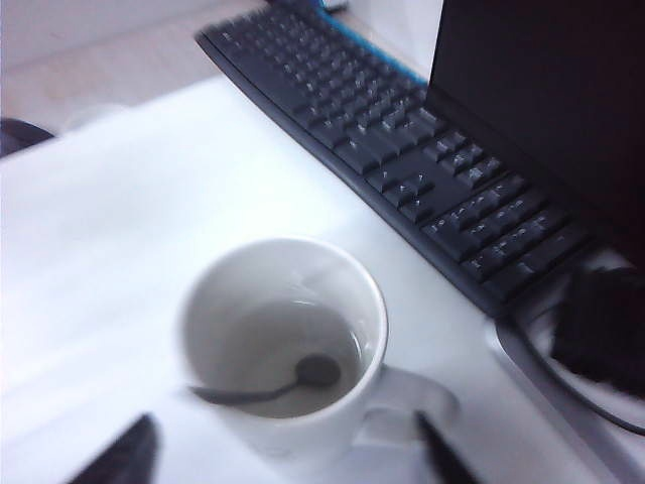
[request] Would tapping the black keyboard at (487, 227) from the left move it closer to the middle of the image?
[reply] no
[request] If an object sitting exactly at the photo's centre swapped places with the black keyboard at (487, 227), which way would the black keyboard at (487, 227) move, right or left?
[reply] left
